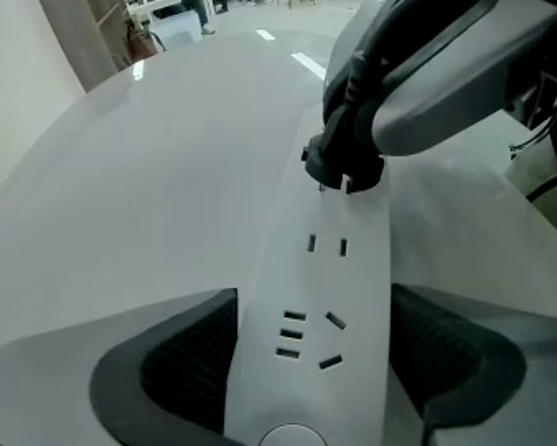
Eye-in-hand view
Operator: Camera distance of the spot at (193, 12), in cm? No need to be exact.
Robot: 264
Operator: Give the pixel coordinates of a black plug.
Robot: (346, 158)
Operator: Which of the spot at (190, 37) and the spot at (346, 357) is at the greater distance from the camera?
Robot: spot at (190, 37)
